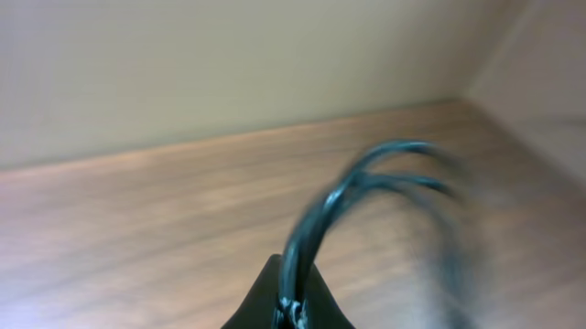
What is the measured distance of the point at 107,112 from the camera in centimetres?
50.9

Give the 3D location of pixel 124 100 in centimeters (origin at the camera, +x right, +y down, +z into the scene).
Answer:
(-29.1, -11.1, 50.6)

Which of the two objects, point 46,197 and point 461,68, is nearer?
point 46,197

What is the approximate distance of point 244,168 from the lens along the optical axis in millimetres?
575

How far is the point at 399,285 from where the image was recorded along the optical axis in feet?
1.490

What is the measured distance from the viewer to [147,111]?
537mm

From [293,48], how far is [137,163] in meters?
0.363

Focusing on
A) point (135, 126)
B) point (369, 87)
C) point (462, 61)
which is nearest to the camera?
point (135, 126)

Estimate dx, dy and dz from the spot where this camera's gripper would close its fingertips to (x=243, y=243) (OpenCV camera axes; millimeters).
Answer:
(-78, 89, 370)

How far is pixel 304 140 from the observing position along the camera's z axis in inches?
25.92

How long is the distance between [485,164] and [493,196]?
0.100m

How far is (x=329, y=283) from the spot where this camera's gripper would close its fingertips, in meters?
0.378

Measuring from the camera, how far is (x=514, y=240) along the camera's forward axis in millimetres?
545

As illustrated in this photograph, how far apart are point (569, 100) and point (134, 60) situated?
925mm

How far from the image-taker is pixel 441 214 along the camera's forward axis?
566mm

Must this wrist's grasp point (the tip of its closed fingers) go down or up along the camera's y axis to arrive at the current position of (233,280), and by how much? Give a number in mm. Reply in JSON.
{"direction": "down", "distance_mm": 131}

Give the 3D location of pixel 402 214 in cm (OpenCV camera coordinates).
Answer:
(20.3, 9.2, 55.2)

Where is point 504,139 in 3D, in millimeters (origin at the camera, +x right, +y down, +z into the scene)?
(556, -68, 773)

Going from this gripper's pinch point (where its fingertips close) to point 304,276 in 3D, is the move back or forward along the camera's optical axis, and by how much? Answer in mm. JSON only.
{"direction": "back", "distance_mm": 19}

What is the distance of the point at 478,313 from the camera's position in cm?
44.0

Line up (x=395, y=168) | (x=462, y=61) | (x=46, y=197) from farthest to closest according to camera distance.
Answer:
(x=462, y=61) > (x=395, y=168) > (x=46, y=197)

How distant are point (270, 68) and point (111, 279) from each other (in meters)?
0.438

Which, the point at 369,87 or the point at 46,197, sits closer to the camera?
the point at 46,197

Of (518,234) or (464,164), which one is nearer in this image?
(518,234)

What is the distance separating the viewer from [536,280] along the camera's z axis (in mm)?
495

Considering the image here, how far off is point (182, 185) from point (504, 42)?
34.48 inches

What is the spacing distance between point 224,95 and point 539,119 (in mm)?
779
